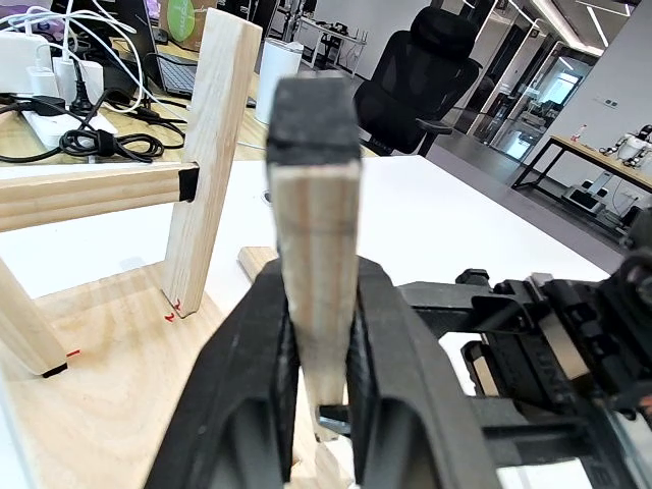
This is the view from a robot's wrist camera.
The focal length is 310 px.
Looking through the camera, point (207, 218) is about 22 centimeters away.
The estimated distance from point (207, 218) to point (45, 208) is 9 centimeters.
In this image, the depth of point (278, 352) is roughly 6 centimeters.
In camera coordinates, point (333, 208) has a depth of 5 centimeters.
